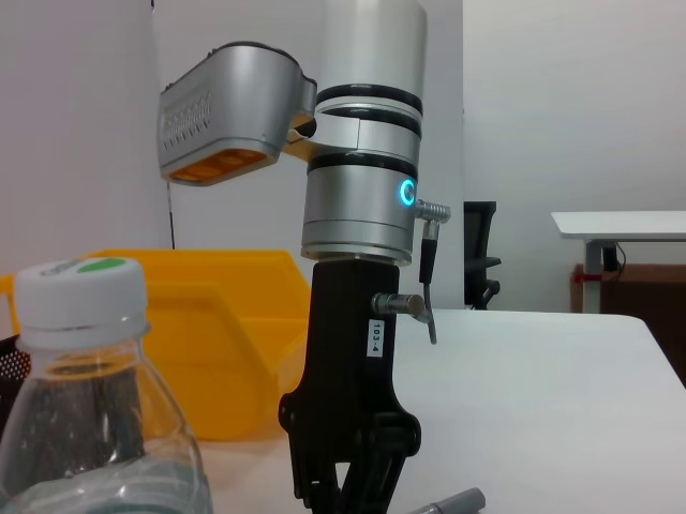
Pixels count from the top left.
Is the spot at 588,216 farther from the camera than the spot at 401,281, or is it the other way around? spot at 588,216
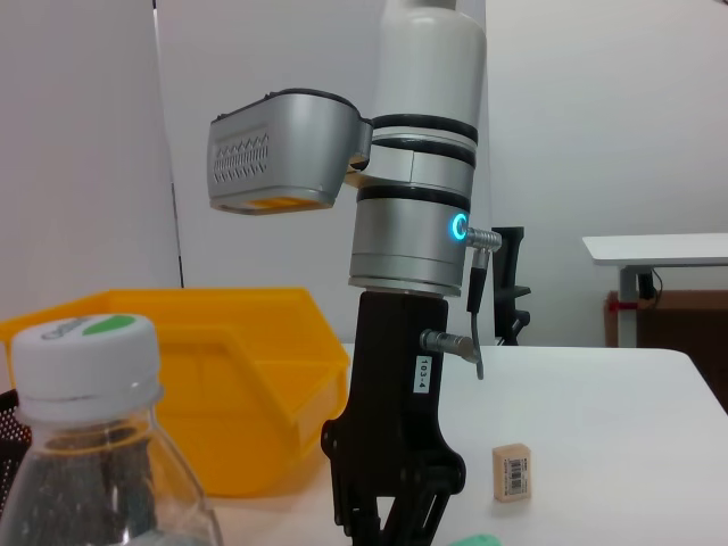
Is the spot at 659,54 farther from the camera than the spot at 414,275, or is it the other way around? spot at 659,54
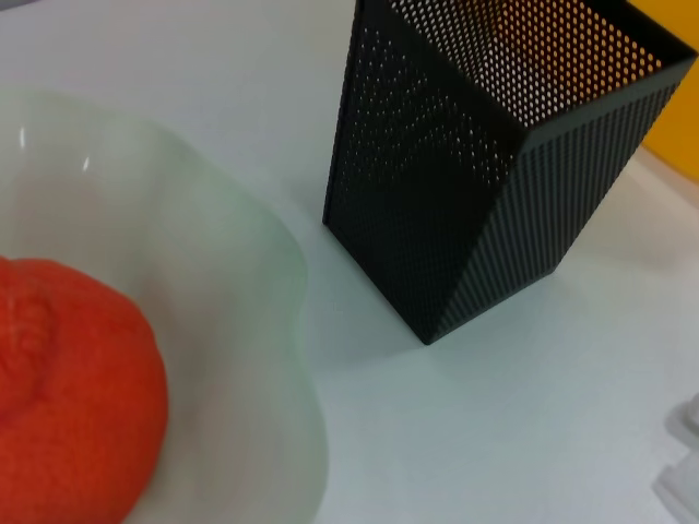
Is the spot at 273,44 farther from the camera than the spot at 627,465, or is it the other way around? spot at 273,44
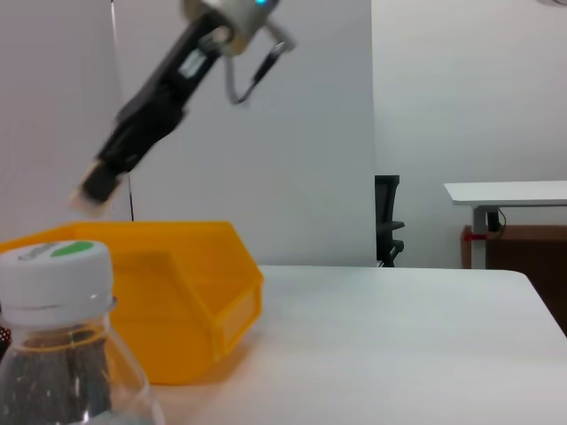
Is the spot at 414,313 farther from the camera than the spot at 434,342, or is it the other way around? spot at 414,313
